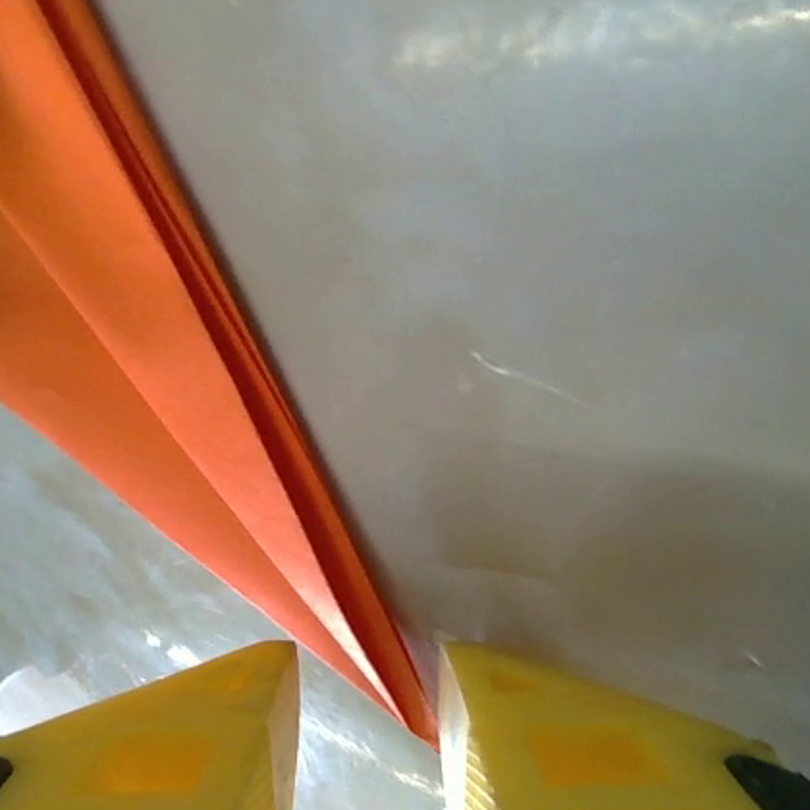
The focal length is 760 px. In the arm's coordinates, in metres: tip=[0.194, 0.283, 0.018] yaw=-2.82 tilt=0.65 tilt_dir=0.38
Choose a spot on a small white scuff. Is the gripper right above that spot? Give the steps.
Small white scuff: pixel (504, 373)
Spot straight below the gripper: (406, 640)
Gap right in the image ~ 0.010 m
Gap up in the image ~ 0.042 m
Image right, in the arm's axes = (cos(yaw), sin(yaw)) = (cos(-2.82), sin(-2.82)) = (-0.949, -0.316)
Image up, in the arm's axes = (-sin(yaw), cos(yaw)) = (0.316, -0.949)
Move = gap right * image right + gap up * image up = 0.010 * (-0.949, -0.316) + 0.042 * (0.316, -0.949) = (0.004, -0.043) m
Target = tip + move = (0.194, 0.283) + (0.004, -0.043) = (0.198, 0.240) m
Length of the move = sqrt(0.004**2 + (-0.043)**2) = 0.043 m
Lined up (within 0.02 m)? 0.043 >= 0.02, so no
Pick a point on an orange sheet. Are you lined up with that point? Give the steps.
Orange sheet: pixel (53, 267)
Spot straight below the gripper: (406, 640)
Gap right in the image ~ -0.065 m
Gap up in the image ~ 0.039 m
Image right, in the arm's axes = (cos(yaw), sin(yaw)) = (cos(-2.82), sin(-2.82)) = (-0.949, -0.316)
Image up, in the arm's axes = (-sin(yaw), cos(yaw)) = (0.316, -0.949)
Move = gap right * image right + gap up * image up = -0.065 * (-0.949, -0.316) + 0.039 * (0.316, -0.949) = (0.074, -0.016) m
Target = tip + move = (0.194, 0.283) + (0.074, -0.016) = (0.268, 0.267) m
Length of the move = sqrt(0.074**2 + (-0.016)**2) = 0.076 m
Lined up (within 0.02 m)? 0.076 >= 0.02, so no
